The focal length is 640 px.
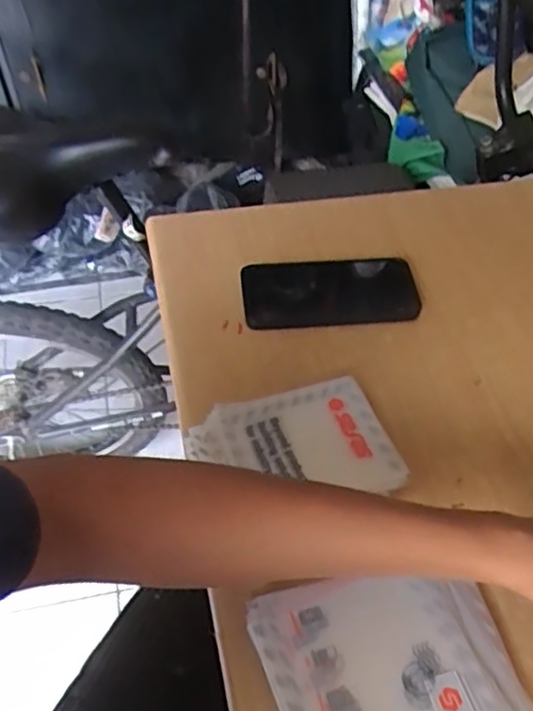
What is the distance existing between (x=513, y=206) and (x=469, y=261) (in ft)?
0.385

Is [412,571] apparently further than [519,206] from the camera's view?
No

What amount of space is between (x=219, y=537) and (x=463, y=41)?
1173 millimetres

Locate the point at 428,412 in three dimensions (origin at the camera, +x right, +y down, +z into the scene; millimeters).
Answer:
(128, 45, 495)

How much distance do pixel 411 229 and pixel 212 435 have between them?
1.060 feet

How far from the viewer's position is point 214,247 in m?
0.606

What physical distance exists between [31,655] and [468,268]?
3.315 feet

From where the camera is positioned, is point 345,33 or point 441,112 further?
point 345,33

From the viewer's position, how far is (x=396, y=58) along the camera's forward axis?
1451mm

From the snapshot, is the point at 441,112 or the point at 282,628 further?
the point at 441,112

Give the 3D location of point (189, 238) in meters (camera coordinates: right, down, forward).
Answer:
(-0.069, -0.106, 0.622)

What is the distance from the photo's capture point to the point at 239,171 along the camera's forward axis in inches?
77.14

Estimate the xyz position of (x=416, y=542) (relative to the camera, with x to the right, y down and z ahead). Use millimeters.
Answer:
(76, 96, 312)

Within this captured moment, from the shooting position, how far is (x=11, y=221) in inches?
29.19

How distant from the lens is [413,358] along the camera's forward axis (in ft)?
1.752

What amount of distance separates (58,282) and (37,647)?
94.4 centimetres

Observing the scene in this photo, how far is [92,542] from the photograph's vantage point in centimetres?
31.4

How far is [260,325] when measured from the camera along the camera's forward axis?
0.562 meters

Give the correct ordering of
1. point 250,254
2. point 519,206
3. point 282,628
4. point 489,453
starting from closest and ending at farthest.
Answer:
point 282,628, point 489,453, point 250,254, point 519,206

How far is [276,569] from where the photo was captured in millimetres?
320

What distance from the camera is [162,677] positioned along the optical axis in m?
0.580

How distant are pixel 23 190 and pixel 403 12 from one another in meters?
1.155

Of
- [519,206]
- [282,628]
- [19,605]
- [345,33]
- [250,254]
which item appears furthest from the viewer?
[345,33]
